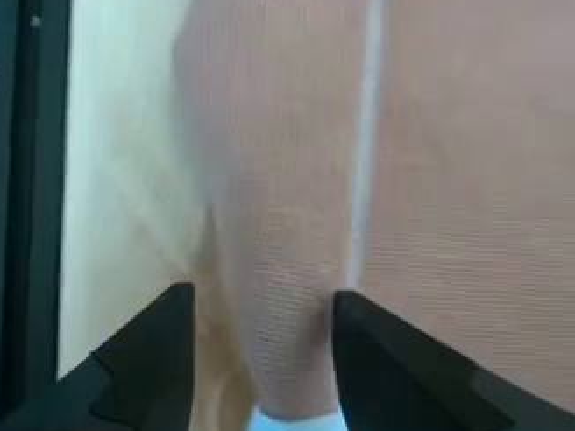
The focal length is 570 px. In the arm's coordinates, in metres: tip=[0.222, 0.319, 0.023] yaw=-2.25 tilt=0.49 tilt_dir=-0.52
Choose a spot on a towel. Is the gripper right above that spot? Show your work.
Towel: at (493, 158)
Spot straight below the gripper: (267, 306)
Gap right in the image ~ 0.055 m
Gap up in the image ~ 0.035 m
Image right, in the arm's axes = (cos(yaw), sin(yaw)) = (cos(-2.25), sin(-2.25)) = (-0.628, -0.778)
Image up, in the arm's axes = (-sin(yaw), cos(yaw)) = (0.778, -0.628)
Move = gap right * image right + gap up * image up = 0.055 * (-0.628, -0.778) + 0.035 * (0.778, -0.628) = (-0.007, -0.065) m
Target = tip + move = (0.222, 0.319) + (-0.007, -0.065) = (0.215, 0.254) m
Distance to move = sqrt((-0.007)**2 + (-0.065)**2) = 0.065 m
Lined up (within 0.02 m)? 0.065 >= 0.02, so no
